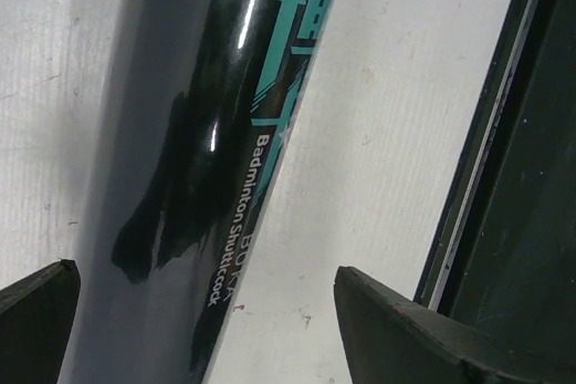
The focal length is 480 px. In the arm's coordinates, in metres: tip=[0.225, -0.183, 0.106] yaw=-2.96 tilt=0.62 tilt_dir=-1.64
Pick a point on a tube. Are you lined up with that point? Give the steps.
Tube: at (223, 16)
Where the gripper would land if lowered vertically: (176, 198)
Offset right in the picture ~ 0.003 m
Offset up in the picture ~ 0.074 m
Picture right, in the arm's axes = (cos(yaw), sin(yaw)) = (cos(-2.96), sin(-2.96)) = (-0.984, -0.181)
Picture up, in the arm's axes = (-sin(yaw), cos(yaw)) = (0.181, -0.984)
Move = offset right * picture right + offset up * picture up = 0.003 * (-0.984, -0.181) + 0.074 * (0.181, -0.984) = (0.010, -0.073) m
Goal = tip + move = (0.225, -0.183) + (0.010, -0.073) = (0.235, -0.256) m
Distance to move = sqrt(0.010**2 + (-0.073)**2) = 0.074 m
Lined up (within 0.02 m)? 0.074 >= 0.02, so no
